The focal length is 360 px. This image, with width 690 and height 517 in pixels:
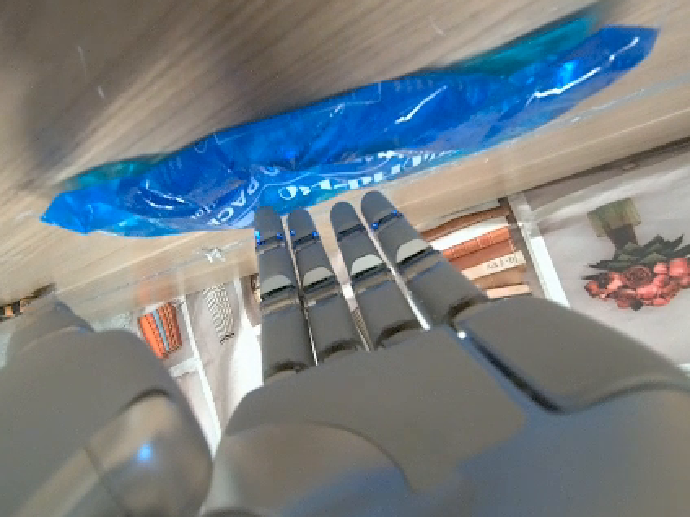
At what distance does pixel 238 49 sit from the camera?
112 mm

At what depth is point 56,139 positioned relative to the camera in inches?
4.89

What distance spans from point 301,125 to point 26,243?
215mm

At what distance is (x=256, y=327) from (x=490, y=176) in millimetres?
504

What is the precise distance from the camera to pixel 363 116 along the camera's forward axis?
15.7 cm

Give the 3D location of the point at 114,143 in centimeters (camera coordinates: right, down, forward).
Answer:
(-9.7, -4.4, 13.9)

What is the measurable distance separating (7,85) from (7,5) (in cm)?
3.0

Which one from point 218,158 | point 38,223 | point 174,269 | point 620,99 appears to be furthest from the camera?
point 174,269

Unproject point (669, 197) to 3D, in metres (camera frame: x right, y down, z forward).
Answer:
(0.350, -0.061, 0.459)

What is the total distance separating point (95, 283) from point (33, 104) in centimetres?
37.6

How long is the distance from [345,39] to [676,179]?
48.7 cm

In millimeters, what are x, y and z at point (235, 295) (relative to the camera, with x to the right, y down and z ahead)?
(-238, 72, 744)

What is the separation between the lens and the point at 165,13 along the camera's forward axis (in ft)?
0.298

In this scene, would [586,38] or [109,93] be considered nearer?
[109,93]

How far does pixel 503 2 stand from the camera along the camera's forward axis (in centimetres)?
13.3

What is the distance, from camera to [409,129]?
0.162 m

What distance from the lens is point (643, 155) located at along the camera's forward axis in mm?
482

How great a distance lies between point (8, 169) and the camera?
5.26 inches

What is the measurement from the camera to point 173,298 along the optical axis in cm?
81.2

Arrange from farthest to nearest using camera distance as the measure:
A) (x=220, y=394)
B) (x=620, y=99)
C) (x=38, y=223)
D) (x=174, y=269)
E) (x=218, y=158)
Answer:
(x=220, y=394)
(x=174, y=269)
(x=620, y=99)
(x=38, y=223)
(x=218, y=158)

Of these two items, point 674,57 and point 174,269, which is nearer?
point 674,57

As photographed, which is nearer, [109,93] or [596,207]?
[109,93]

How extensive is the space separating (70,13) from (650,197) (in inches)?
22.02
